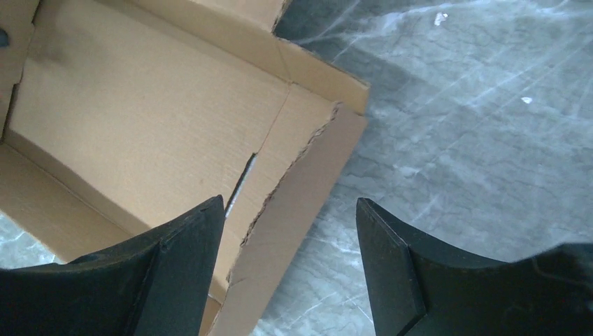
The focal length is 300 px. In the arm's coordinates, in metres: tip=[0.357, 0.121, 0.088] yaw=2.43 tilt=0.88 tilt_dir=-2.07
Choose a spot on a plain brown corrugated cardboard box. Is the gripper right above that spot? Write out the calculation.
Plain brown corrugated cardboard box: at (166, 92)
Spot straight below the gripper: (315, 192)
Offset right in the image: about -0.131 m
Offset up in the image: about 0.078 m
Image right, in the arm's axes = (cos(yaw), sin(yaw)) = (cos(2.43), sin(2.43)) = (-0.757, 0.653)
Image up, in the arm's axes = (-sin(yaw), cos(yaw)) = (-0.653, -0.757)
Move = offset right * image right + offset up * image up = -0.131 * (-0.757, 0.653) + 0.078 * (-0.653, -0.757) = (0.048, -0.145) m
Goal = tip + move = (0.357, 0.121) + (0.048, -0.145) = (0.405, -0.024) m
Length of the move = sqrt(0.048^2 + (-0.145)^2) = 0.153 m
Lined up (within 0.02 m)? 0.153 >= 0.02, so no
